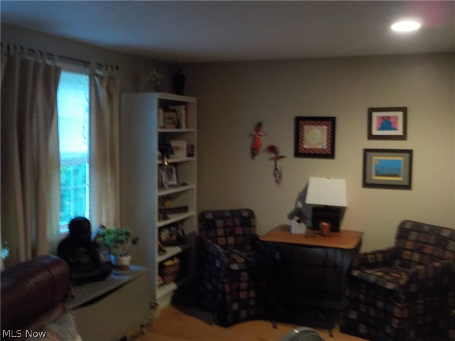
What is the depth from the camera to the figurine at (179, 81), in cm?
505.3
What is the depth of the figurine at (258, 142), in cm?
524.6
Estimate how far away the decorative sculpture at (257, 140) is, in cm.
524.6
